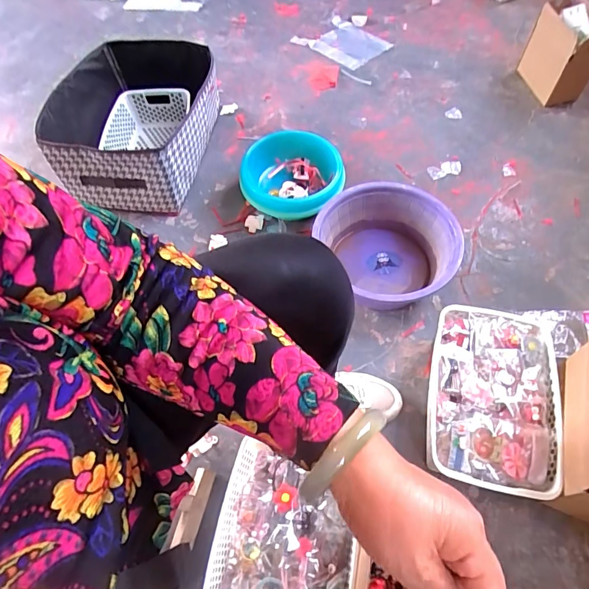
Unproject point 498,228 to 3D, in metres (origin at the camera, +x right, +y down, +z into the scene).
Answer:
(0.476, -0.155, 0.965)

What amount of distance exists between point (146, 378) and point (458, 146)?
3.489 ft

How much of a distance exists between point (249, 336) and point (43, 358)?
0.12 meters

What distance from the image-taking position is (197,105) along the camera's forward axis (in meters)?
1.02

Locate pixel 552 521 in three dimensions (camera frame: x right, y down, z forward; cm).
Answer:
(41.8, 36.8, 66.9)

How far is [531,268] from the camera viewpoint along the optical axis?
2.967ft

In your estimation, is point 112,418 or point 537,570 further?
point 537,570

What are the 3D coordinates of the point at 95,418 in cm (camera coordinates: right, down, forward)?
(-11.7, 7.3, 24.3)

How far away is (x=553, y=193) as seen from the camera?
3.242ft

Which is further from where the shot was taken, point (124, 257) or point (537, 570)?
point (537, 570)

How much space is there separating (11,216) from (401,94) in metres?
1.20

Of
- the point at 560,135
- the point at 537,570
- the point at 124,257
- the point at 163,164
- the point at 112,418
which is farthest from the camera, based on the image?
the point at 560,135

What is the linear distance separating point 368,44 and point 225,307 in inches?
57.78

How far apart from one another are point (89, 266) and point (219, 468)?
0.57 m

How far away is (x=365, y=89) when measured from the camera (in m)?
1.28

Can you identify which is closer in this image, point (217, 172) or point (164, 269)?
point (164, 269)

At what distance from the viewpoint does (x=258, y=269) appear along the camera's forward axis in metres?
0.36

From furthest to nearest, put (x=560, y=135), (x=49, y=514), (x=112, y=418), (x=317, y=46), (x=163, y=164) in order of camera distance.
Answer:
1. (x=317, y=46)
2. (x=560, y=135)
3. (x=163, y=164)
4. (x=112, y=418)
5. (x=49, y=514)

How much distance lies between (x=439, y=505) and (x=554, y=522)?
0.61 metres

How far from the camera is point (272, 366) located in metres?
0.27

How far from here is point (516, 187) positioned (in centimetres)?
100.7

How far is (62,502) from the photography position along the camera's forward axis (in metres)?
0.21

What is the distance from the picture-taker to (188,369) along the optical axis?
287mm
